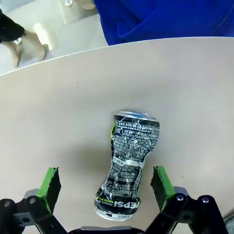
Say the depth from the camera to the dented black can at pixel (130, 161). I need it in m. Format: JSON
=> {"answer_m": 0.196}
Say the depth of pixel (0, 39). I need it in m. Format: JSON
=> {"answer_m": 0.858}
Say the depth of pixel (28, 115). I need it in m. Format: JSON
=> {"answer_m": 0.247}
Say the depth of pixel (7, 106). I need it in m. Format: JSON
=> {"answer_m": 0.249}
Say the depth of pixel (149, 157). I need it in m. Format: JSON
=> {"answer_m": 0.237}
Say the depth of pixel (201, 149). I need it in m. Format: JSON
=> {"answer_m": 0.235}
